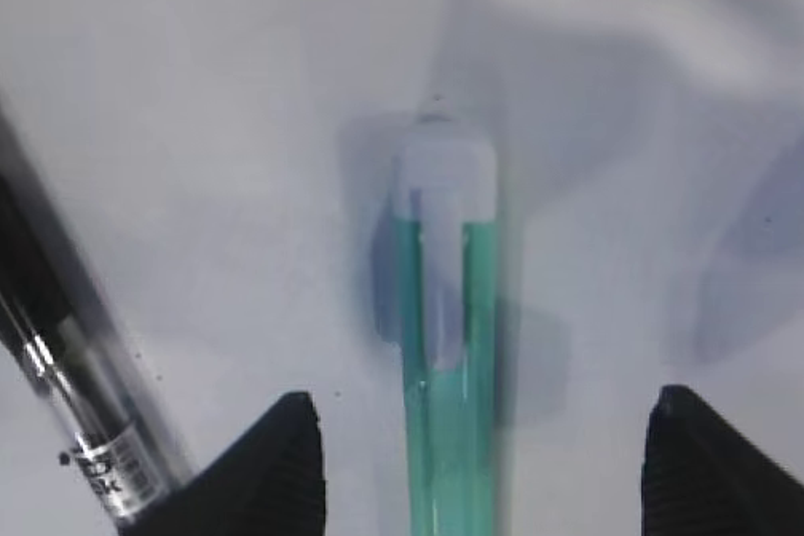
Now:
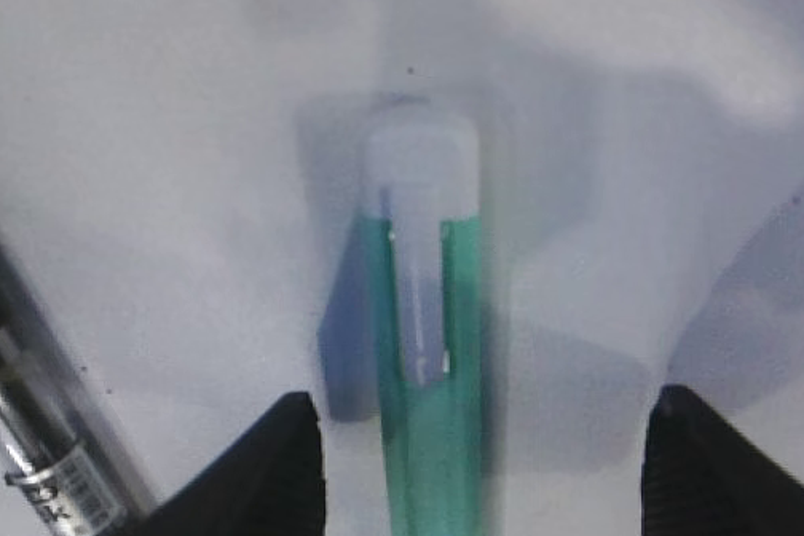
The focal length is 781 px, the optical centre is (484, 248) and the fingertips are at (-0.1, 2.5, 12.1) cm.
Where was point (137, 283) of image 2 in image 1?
[189, 278]
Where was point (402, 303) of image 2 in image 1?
[427, 296]
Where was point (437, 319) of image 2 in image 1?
[458, 313]
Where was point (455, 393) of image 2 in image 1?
[471, 378]
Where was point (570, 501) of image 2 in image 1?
[573, 481]
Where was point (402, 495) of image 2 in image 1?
[421, 473]
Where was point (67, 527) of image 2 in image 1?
[117, 500]
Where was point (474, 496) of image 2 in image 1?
[486, 474]
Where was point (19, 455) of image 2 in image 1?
[79, 432]
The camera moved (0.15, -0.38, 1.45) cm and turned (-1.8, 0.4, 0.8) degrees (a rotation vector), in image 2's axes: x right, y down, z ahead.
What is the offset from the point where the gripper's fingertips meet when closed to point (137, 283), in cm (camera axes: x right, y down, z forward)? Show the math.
In image 1: (189, 278)
Lens distortion: small
With the camera's turn undone = (189, 278) rotated by (1.8, -0.4, -0.8) degrees = (183, 258)
Parallax in x = 183 - 137 = 46 px
Pixels from centre = 183 - 484 = -301 px
Depth = (focal length · move right - pixels from centre · move ahead) / parallax = (781 · 0.15 - (-301) · 1.45) / 46 = (117.15 - (-436.45)) / 46 = 553.6 / 46 = 12.0 cm
Right of the camera = (x - centre x) · depth / focal length = (137 - 484) · 12.0 / 781 = -5.3 cm
Down from the camera = (y - centre y) · depth / focal length = (283 - 248) · 12.0 / 781 = 0.5 cm
Offset = (right, down, depth) - fingertips = (-5.3, 0.5, 12.0) - (-0.1, 2.5, 12.1) = (-5.2, -2.0, -0.1) cm
Between the fingers? no
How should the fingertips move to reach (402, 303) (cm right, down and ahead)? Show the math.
In image 1: (427, 296)
Lens distortion: small
With the camera's turn undone = (427, 296) rotated by (1.8, -0.4, -0.8) degrees = (422, 272)
Parallax in y = 272 - 303 = -31 px
Pixels from centre = 272 - 248 = 24 px
Depth = (focal length · move down - pixels from centre · move ahead) / parallax = (781 · (-0.38) - 24 · 1.45) / (-31) = (-296.78 - 34.8) / (-31) = -331.58 / (-31) = 10.7 cm
Right of the camera = (x - centre x) · depth / focal length = (402 - 484) · 10.7 / 781 = -1.1 cm
Down from the camera = (y - centre y) · depth / focal length = (303 - 248) · 10.7 / 781 = 0.8 cm
Offset = (right, down, depth) - fingertips = (-1.1, 0.8, 10.7) - (-0.1, 2.5, 12.1) = (-1.0, -1.7, -1.4) cm
Between the fingers? no
